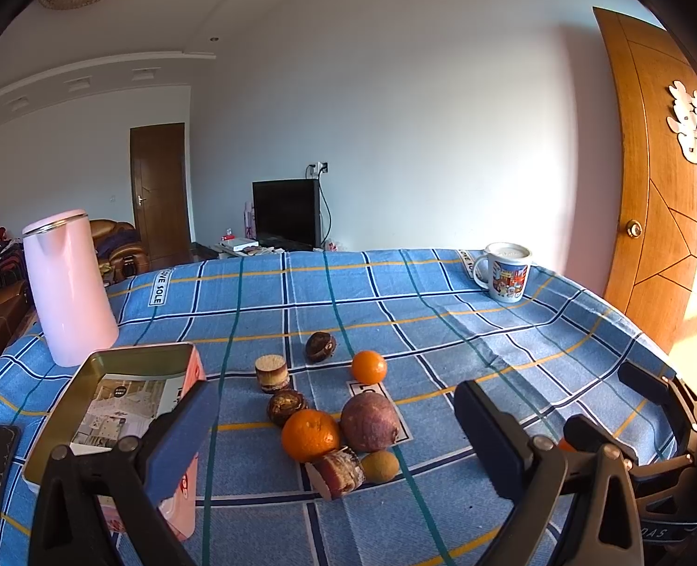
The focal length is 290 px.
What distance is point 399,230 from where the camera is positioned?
1.534m

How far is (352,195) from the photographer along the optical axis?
5.559 feet

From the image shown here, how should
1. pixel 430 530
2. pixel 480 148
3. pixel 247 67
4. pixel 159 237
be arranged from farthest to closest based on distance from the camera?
pixel 159 237, pixel 247 67, pixel 480 148, pixel 430 530

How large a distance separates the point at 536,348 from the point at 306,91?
2095mm

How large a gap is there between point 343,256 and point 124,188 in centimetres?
414.5

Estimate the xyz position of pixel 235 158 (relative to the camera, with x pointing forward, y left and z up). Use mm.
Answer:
(2601, 1155, 1311)

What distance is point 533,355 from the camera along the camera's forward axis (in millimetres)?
325

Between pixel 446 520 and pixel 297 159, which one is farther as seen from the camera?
pixel 297 159

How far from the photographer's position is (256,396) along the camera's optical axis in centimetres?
26.1

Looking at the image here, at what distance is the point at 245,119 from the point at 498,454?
2973 mm

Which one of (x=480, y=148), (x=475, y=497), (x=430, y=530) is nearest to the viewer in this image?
(x=430, y=530)

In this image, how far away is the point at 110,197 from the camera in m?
2.794

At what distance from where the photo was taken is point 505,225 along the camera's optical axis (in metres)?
1.125

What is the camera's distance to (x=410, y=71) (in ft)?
3.867

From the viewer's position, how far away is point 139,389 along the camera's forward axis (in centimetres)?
24.4

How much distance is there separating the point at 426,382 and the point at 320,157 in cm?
180.7

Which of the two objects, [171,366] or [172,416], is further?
[171,366]

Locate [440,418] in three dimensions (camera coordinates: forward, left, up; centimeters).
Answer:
(24.0, -8.9, -12.7)

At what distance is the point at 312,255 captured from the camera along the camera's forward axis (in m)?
0.531

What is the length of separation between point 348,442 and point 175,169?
4.606 m

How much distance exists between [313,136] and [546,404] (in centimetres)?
197.4

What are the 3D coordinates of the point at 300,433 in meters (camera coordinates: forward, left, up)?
(0.187, 0.035, -0.110)

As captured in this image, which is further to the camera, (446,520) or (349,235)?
(349,235)
